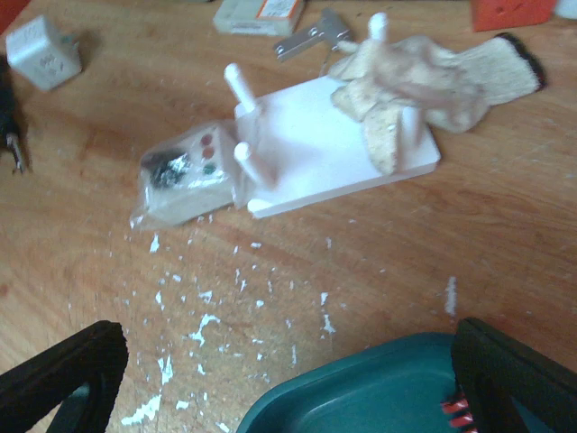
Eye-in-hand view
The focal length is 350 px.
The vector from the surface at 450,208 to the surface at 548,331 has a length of 0.101 m.
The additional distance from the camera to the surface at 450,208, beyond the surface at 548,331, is 0.046 m.
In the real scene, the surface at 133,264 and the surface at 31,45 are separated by 0.309 m, point to point.
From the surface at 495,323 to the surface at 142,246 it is 0.296 m.
